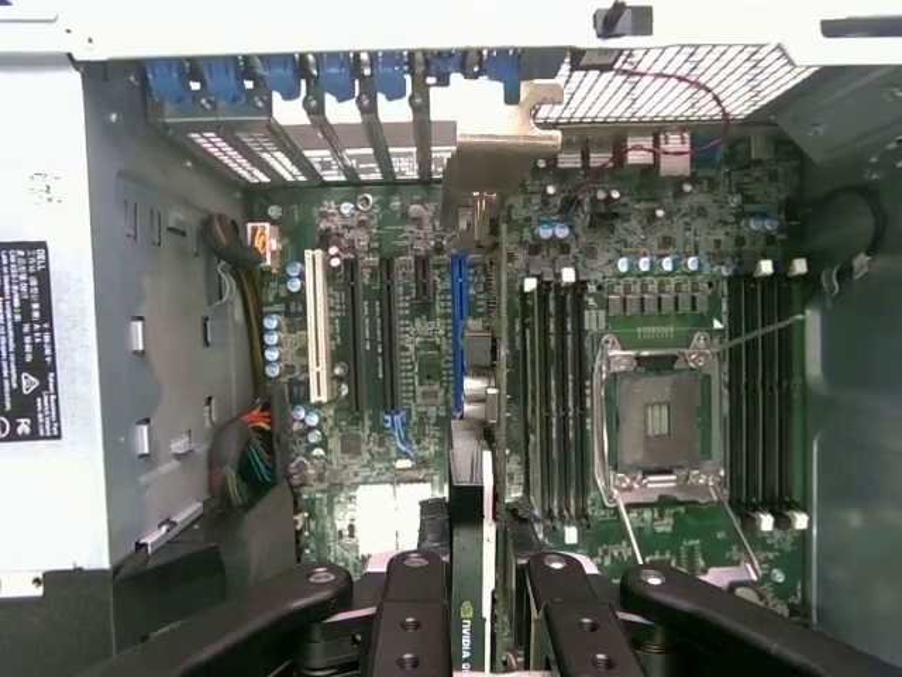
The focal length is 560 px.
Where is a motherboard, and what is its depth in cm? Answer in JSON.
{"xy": [640, 288], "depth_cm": 32.7}
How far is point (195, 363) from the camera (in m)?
0.25
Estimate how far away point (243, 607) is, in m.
0.09
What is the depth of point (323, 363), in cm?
31.1
